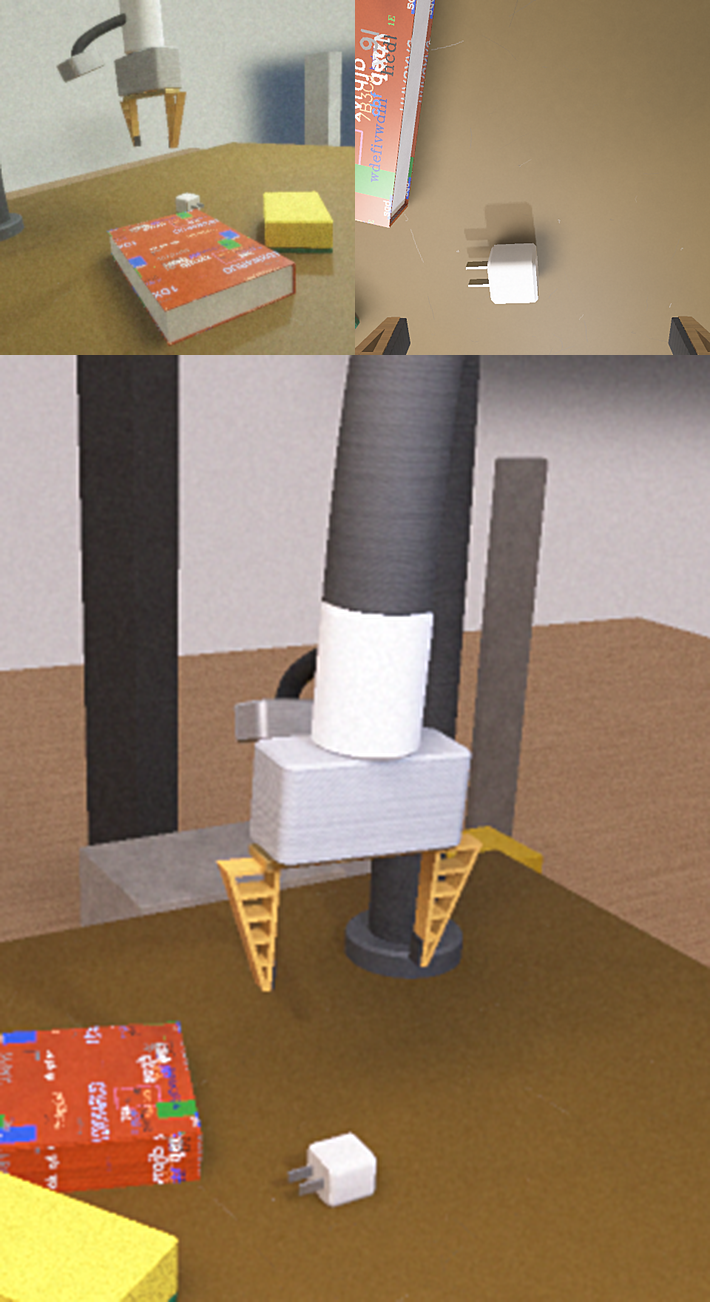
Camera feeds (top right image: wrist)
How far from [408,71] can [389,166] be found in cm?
4.9

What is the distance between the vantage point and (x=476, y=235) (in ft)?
0.799

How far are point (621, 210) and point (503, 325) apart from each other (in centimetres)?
11.6

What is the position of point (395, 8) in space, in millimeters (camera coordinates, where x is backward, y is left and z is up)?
(-173, 62, 77)

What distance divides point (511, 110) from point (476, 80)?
0.025 metres

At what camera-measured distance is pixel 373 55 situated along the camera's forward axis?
18.0 cm

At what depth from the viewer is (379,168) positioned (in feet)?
0.650

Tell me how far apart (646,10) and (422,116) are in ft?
0.442

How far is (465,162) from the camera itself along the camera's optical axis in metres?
0.228

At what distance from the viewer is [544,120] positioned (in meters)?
0.218

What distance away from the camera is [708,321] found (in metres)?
0.259

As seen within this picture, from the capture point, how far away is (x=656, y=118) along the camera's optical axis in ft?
0.709

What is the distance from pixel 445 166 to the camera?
22.9 centimetres

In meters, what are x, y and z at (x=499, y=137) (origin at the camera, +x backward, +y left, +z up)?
(-0.222, 0.019, 0.023)

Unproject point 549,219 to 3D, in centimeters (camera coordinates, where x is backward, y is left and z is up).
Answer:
(-23.8, -1.0, -2.7)

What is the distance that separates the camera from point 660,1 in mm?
197

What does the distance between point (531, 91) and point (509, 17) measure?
0.040m
